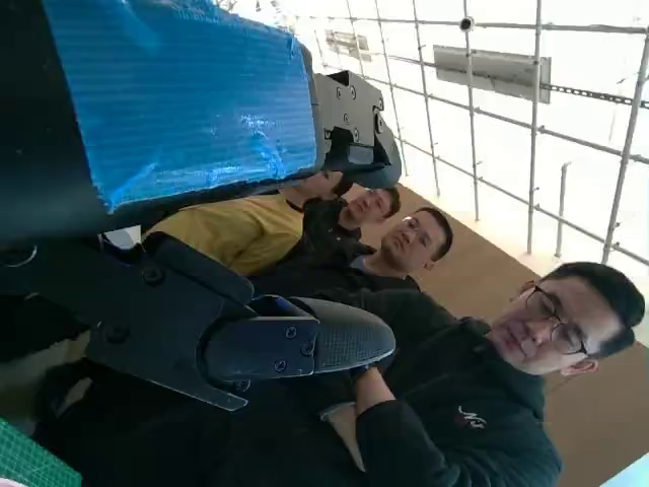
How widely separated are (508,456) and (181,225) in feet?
3.249

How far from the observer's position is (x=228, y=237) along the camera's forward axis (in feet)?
4.035

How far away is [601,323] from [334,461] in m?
0.483

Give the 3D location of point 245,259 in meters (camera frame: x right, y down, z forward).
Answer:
(-0.245, 0.041, 1.264)

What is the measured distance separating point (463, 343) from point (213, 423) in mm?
462

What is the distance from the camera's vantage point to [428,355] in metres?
0.728

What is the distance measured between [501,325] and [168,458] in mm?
616

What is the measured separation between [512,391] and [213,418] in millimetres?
498

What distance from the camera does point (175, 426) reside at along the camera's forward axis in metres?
0.685

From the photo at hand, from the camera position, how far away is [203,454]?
2.051 feet

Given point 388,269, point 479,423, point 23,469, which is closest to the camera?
point 23,469

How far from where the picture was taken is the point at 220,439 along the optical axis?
2.059 ft

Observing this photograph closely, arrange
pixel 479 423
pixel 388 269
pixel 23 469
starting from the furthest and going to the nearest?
pixel 388 269 > pixel 479 423 > pixel 23 469

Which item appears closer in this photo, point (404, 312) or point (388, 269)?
point (404, 312)

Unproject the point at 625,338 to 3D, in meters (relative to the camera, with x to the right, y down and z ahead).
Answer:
(0.501, 0.153, 0.652)

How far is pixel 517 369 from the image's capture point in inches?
26.45

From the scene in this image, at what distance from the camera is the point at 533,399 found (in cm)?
64.5

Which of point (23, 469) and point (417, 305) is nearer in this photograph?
point (23, 469)

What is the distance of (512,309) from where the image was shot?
2.356 feet

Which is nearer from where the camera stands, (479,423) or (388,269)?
(479,423)

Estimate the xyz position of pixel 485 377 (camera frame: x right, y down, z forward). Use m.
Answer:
(0.276, 0.225, 0.675)

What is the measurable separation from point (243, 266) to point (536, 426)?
2.947ft

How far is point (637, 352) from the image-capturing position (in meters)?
1.513
